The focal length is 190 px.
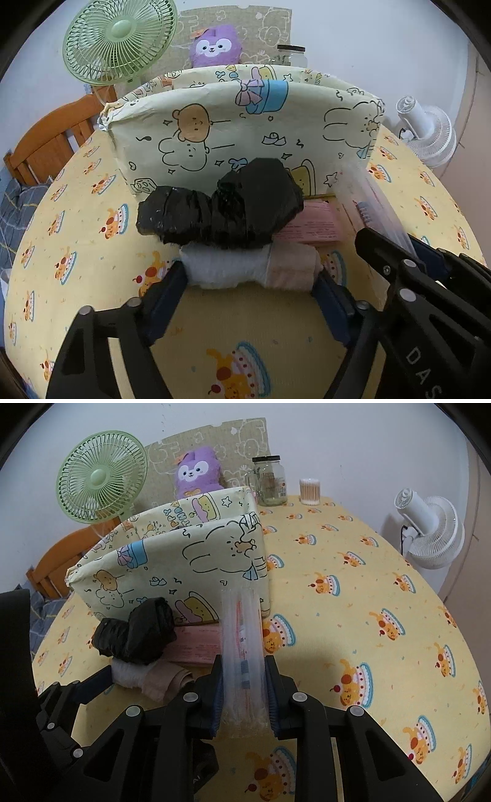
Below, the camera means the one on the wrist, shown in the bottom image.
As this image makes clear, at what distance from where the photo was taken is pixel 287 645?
0.506ft

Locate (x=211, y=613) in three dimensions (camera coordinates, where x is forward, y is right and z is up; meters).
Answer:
(0.169, -0.029, 0.000)

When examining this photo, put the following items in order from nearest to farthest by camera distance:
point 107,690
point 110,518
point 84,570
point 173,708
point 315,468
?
point 173,708 → point 84,570 → point 107,690 → point 110,518 → point 315,468

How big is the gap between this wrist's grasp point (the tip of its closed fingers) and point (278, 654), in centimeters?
3.4

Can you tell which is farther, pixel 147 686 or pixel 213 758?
pixel 147 686

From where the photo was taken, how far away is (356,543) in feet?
0.831

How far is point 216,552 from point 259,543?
0.100 ft

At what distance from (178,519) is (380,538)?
1.129 feet

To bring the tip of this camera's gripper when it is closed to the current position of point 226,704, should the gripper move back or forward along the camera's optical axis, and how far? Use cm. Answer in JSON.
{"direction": "back", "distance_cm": 3.8}

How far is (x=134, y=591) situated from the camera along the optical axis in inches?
5.72

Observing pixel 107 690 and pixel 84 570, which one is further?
pixel 107 690

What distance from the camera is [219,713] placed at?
76 millimetres

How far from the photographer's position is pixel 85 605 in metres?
0.269

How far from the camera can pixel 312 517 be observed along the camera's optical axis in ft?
1.144

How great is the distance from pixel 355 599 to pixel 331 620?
0.042 m

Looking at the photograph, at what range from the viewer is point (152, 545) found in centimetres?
11.5

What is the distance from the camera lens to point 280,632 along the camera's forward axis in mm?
164

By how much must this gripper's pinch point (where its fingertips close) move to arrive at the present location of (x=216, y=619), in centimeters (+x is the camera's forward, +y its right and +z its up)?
(4.5, -2.7, 3.1)

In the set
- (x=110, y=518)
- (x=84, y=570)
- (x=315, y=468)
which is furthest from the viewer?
(x=315, y=468)

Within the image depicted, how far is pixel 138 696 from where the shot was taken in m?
0.138

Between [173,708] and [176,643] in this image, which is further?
[176,643]

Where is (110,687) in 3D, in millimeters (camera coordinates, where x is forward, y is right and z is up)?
(147, -137, -76)

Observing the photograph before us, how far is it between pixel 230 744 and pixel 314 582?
0.182m

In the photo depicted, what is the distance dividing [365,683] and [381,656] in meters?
0.031

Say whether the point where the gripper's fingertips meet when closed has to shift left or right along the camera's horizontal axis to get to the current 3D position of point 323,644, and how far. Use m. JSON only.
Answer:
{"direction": "right", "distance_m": 0.066}

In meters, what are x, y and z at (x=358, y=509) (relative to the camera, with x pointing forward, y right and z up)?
(0.512, 0.410, 0.371)
